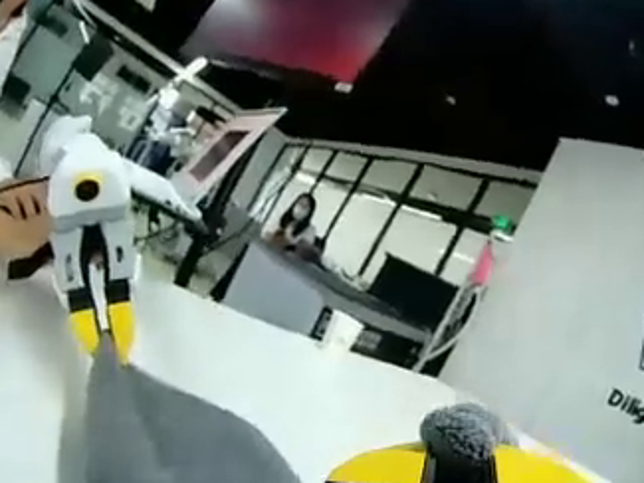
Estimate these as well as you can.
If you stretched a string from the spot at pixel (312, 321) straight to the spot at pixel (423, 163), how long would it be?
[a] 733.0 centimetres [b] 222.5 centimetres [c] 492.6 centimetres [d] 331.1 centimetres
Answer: d
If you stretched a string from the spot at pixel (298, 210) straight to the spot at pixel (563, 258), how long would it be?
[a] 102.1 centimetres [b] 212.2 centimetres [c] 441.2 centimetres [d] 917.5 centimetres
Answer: b
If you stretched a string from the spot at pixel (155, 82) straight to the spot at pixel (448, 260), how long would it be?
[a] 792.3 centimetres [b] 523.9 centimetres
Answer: b
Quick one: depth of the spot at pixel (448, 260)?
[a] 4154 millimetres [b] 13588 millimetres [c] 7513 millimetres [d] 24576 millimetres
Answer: a
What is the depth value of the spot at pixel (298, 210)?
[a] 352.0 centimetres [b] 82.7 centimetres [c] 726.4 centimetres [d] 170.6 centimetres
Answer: a
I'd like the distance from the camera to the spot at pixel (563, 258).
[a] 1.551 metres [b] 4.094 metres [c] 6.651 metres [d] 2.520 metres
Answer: d
